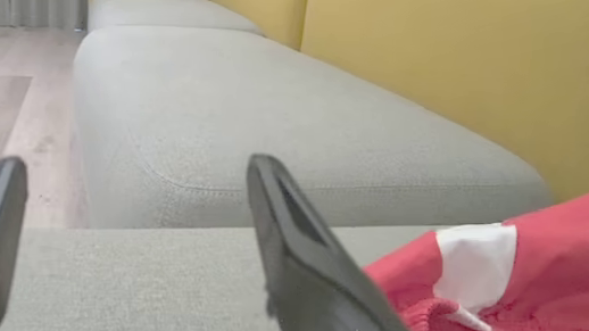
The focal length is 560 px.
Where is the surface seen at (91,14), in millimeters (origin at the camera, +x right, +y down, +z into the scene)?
(-901, -692, 2385)

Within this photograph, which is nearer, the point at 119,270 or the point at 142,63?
the point at 119,270

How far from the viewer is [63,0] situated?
10.920 ft

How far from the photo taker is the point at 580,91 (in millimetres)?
863

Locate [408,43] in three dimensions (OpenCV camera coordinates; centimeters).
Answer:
(22.5, -25.1, 123.4)

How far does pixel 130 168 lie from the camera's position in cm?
69.0

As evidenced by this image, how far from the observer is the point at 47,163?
55.06 inches

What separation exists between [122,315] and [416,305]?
0.516 ft

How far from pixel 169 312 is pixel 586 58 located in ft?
2.39

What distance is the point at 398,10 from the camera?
1272 mm

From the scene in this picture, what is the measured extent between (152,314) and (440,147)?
579 millimetres

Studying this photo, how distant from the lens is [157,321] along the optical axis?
12.50 inches

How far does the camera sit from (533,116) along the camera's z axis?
0.93 metres

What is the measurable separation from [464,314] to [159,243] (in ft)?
0.70

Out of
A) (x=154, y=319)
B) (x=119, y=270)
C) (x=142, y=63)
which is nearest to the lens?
(x=154, y=319)

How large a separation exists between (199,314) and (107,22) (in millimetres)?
1688

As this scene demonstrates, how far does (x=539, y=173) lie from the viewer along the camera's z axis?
2.997ft

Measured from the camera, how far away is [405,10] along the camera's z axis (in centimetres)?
124.8

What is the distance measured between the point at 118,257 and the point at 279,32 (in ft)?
5.13

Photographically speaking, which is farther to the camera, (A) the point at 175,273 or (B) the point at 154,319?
(A) the point at 175,273

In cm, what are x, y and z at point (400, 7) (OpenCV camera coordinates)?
(21.7, -33.6, 126.4)

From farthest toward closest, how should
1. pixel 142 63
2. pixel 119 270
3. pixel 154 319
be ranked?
1. pixel 142 63
2. pixel 119 270
3. pixel 154 319
